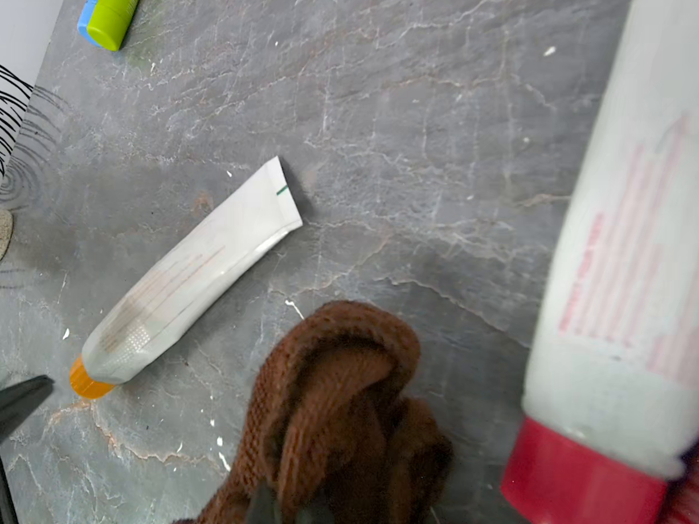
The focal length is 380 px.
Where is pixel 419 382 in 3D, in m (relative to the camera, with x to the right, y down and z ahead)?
(0.023, 0.038, 0.134)

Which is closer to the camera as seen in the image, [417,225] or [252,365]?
[417,225]

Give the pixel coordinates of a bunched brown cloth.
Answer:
(342, 384)

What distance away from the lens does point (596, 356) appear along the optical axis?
0.089 metres

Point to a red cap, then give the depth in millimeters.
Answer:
[589,495], 83 millimeters

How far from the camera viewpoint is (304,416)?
3.29 inches

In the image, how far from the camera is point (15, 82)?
510mm

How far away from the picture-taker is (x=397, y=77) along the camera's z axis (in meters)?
0.166

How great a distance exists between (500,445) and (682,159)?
0.079 meters

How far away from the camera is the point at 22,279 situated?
354mm

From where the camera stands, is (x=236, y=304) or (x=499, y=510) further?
(x=236, y=304)

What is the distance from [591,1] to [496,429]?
0.416 feet

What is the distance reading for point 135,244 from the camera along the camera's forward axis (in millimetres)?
247

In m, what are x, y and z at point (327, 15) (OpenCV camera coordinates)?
(-0.013, -0.116, 0.196)

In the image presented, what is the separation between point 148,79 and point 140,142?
0.173ft

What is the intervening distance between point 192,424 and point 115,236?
0.159m

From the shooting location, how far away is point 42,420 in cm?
26.9

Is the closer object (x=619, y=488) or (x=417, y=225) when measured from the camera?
(x=619, y=488)

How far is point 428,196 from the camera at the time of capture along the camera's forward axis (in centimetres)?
14.7
